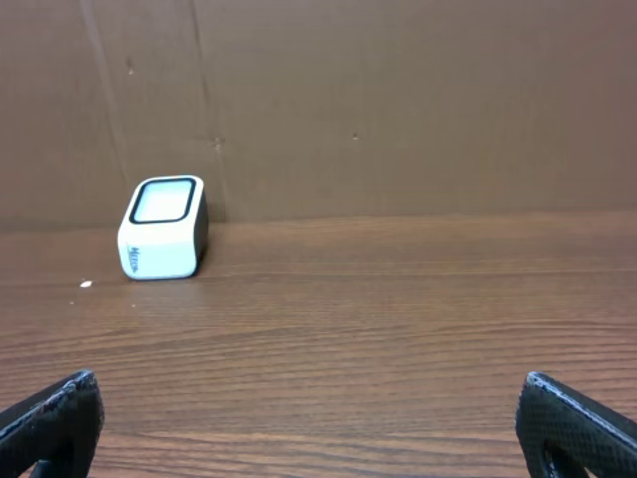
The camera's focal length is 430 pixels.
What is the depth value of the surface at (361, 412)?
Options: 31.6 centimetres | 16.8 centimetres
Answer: 31.6 centimetres
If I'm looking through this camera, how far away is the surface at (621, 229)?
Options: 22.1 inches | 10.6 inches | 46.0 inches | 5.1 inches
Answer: 22.1 inches
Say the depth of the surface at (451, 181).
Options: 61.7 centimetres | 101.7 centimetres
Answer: 61.7 centimetres
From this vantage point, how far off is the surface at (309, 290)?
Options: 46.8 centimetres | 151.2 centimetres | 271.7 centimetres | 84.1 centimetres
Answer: 46.8 centimetres
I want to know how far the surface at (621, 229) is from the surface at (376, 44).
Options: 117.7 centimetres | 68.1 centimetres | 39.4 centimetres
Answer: 39.4 centimetres
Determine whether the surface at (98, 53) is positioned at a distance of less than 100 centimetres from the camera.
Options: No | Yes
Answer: Yes
